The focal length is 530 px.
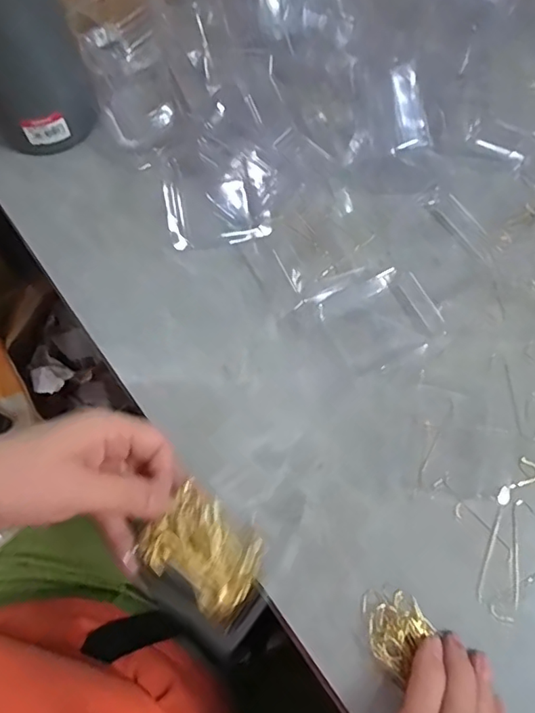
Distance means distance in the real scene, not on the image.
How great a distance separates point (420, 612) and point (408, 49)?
43.6 cm

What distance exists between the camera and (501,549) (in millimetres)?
332

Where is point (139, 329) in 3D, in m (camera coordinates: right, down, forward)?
(-0.094, -0.020, 0.390)

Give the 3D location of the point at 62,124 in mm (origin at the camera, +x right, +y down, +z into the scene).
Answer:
(-161, -183, 418)

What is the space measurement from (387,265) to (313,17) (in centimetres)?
23.2

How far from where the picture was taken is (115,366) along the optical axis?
1.239 feet

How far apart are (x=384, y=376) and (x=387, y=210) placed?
0.14 meters

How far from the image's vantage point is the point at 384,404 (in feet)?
1.18

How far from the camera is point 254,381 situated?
370mm

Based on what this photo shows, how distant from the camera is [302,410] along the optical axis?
362 mm

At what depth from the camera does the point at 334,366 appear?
1.223 feet

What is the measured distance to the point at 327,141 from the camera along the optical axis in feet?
1.41

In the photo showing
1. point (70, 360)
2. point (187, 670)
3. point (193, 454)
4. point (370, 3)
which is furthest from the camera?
point (70, 360)

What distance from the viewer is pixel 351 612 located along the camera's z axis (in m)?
0.32

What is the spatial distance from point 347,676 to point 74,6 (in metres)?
0.54

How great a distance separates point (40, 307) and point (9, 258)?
0.325 ft

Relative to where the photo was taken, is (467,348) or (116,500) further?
(467,348)

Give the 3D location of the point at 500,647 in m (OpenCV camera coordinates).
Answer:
(0.138, 0.173, 0.315)

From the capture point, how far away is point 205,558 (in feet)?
1.02

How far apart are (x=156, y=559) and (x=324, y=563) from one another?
103mm

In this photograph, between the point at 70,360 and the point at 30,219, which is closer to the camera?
the point at 30,219

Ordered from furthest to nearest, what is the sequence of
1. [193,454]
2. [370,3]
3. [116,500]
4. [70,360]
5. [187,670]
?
[70,360]
[370,3]
[187,670]
[193,454]
[116,500]

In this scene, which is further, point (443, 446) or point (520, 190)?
point (520, 190)
